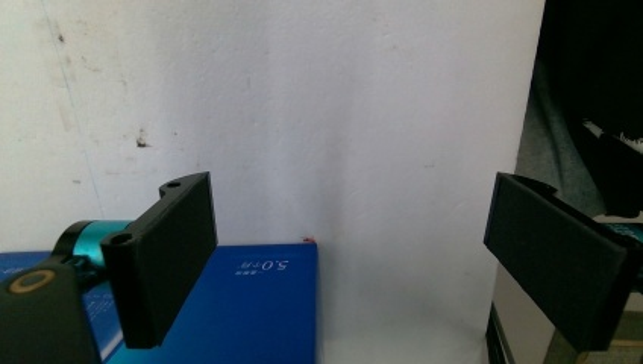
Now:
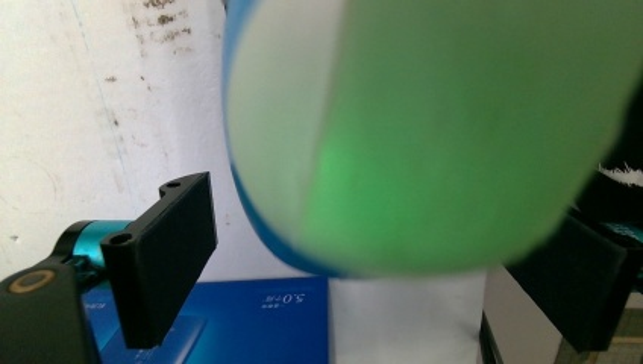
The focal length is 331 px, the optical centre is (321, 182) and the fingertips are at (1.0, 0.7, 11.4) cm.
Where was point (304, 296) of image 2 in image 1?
[287, 263]
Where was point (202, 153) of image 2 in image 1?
[169, 84]
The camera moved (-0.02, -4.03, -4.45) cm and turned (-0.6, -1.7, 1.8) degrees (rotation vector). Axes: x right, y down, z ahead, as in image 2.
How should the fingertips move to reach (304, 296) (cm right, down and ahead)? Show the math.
In image 1: (287, 263)
Lens distortion: small
Corrected for the turn = (287, 263) rotated by (0.6, 1.7, -1.8) degrees = (299, 260)
Parallax in y = 260 − 296 = -36 px
Pixels from centre = 260 − 182 = 78 px
Depth = (focal length × move down − pixels from centre × move ahead) ÷ parallax = (331 × (-4.03) − 78 × (-4.45)) ÷ (-36) = (-1333.93 − (-347.1)) ÷ (-36) = -986.83 ÷ (-36) = 27.4 cm
Right of the camera = (x − centre x) × depth ÷ focal length = (304 − 321) × 27.4 ÷ 331 = -1.4 cm
Down from the camera = (y − centre y) × depth ÷ focal length = (296 − 182) × 27.4 ÷ 331 = 9.4 cm
From the fingertips = (right, down, depth) − fingertips = (-1.4, 9.4, 27.4) − (1.0, 0.7, 11.4) = (-2.4, 8.7, 16.0) cm
Between the fingers? no
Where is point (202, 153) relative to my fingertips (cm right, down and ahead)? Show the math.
In image 1: (169, 84)
Lens distortion: small
Corrected for the turn = (169, 84) rotated by (0.6, 1.7, -1.8) degrees = (177, 86)
Parallax in y = 86 − 153 = -67 px
Pixels from centre = 86 − 182 = -96 px
Depth = (focal length × move down − pixels from centre × move ahead) ÷ parallax = (331 × (-4.03) − (-96) × (-4.45)) ÷ (-67) = (-1333.93 − 427.2) ÷ (-67) = -1761.13 ÷ (-67) = 26.3 cm
Right of the camera = (x − centre x) × depth ÷ focal length = (202 − 321) × 26.3 ÷ 331 = -9.5 cm
Down from the camera = (y − centre y) × depth ÷ focal length = (153 − 182) × 26.3 ÷ 331 = -2.3 cm
From the fingertips = (right, down, depth) − fingertips = (-9.5, -2.3, 26.3) − (1.0, 0.7, 11.4) = (-10.5, -3.0, 14.9) cm
Between the fingers? no
